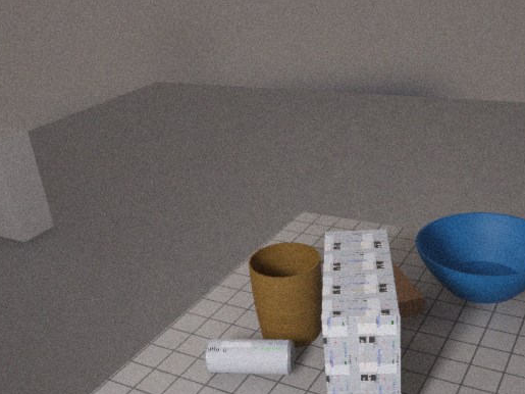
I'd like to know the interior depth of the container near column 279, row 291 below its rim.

5 inches.

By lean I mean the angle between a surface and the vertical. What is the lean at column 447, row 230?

26°.

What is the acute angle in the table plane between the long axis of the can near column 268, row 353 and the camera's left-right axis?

11°.

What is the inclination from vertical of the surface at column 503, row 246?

36°.

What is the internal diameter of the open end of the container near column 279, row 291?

4 inches.

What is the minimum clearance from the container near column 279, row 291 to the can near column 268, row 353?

1 inch.

